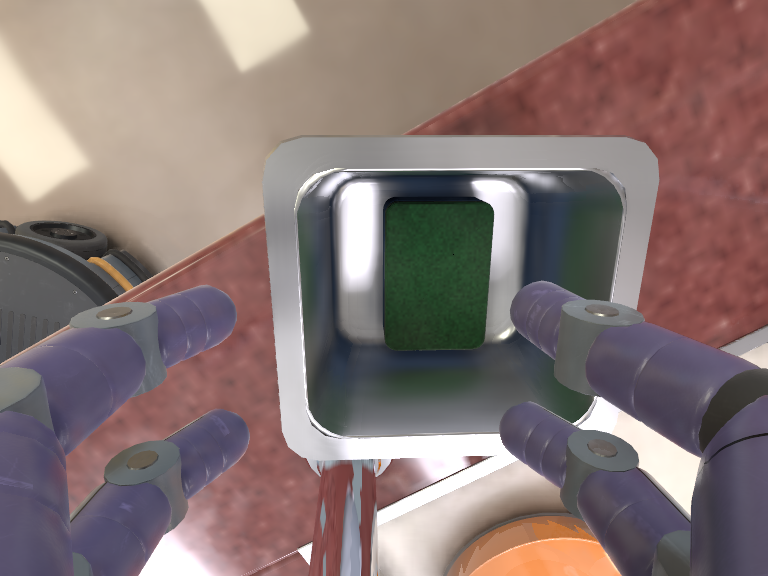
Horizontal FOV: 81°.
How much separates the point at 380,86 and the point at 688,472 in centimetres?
95.8

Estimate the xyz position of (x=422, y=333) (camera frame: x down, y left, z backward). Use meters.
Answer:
(0.029, -0.024, -0.287)

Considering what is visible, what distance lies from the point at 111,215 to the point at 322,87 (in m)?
0.61

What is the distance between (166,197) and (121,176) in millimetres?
111

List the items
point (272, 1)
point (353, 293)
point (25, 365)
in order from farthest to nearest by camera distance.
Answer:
point (272, 1) → point (353, 293) → point (25, 365)

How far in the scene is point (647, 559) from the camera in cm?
10.1

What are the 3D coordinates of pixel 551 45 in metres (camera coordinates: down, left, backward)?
(-0.562, -0.388, -1.050)

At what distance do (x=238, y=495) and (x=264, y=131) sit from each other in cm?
91.0

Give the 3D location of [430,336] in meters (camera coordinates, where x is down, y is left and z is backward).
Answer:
(0.031, -0.030, -0.288)

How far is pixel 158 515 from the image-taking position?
117mm

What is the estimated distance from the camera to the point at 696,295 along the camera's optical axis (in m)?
0.33

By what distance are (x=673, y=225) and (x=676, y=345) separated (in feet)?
0.86

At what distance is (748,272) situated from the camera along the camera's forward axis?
1.064ft

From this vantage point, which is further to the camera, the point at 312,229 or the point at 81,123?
the point at 81,123

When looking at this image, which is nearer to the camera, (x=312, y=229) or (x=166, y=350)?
(x=166, y=350)

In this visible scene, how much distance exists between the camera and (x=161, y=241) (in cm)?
114.3

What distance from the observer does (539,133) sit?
289 millimetres

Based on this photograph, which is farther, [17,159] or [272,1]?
[17,159]

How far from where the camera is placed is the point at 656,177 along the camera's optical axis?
20.0cm

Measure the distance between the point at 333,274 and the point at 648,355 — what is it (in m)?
0.23

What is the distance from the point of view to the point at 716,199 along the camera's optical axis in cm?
30.7

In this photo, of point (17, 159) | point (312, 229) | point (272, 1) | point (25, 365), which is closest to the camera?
point (25, 365)

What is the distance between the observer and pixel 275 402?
0.34 m
